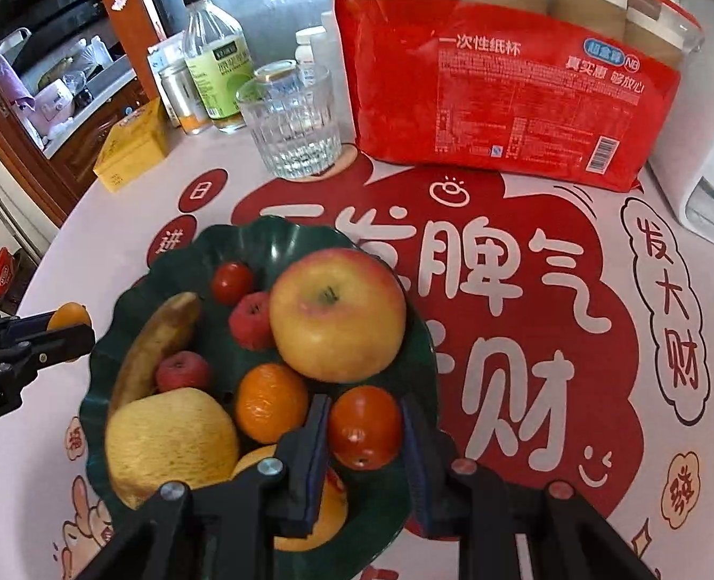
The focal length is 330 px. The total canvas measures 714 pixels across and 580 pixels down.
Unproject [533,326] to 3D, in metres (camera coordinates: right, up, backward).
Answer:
(0.111, -0.021, -0.184)

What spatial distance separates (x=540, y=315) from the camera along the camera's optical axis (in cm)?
18.7

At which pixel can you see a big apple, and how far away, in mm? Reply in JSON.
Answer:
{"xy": [338, 316], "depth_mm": 135}

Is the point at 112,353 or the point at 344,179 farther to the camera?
the point at 344,179

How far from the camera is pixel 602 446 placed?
13.7 centimetres

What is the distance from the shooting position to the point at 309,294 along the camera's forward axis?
141 millimetres

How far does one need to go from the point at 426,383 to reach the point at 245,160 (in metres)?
0.291

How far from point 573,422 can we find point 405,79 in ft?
0.819

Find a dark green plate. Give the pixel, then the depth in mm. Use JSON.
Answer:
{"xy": [236, 246], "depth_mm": 216}

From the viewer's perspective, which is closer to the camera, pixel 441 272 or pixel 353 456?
pixel 353 456

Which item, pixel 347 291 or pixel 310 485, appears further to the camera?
pixel 347 291

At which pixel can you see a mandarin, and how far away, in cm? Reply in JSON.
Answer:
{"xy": [271, 403], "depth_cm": 13.8}

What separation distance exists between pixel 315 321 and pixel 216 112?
1.117 feet

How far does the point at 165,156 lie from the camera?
359mm

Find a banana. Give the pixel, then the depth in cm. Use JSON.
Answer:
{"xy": [150, 347], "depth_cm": 16.7}

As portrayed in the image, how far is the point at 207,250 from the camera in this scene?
21.8cm

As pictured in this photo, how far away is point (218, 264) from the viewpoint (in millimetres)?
216

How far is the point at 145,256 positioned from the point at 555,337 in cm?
34.4

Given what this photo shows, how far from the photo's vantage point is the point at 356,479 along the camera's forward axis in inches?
5.47

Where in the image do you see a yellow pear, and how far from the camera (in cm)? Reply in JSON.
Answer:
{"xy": [171, 442], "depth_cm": 10.5}

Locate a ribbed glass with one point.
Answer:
(294, 123)

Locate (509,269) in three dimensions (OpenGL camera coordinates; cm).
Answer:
(10.4, 1.6, -20.7)

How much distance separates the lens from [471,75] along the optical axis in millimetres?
179
